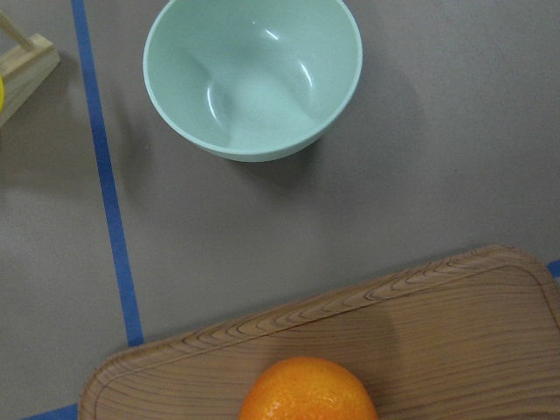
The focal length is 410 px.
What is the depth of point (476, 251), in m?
0.26
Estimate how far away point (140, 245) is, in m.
0.28
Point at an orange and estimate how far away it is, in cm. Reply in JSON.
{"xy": [300, 388], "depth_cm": 19.0}
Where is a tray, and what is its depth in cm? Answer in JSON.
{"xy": [451, 337], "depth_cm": 23.9}
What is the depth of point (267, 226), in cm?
27.6
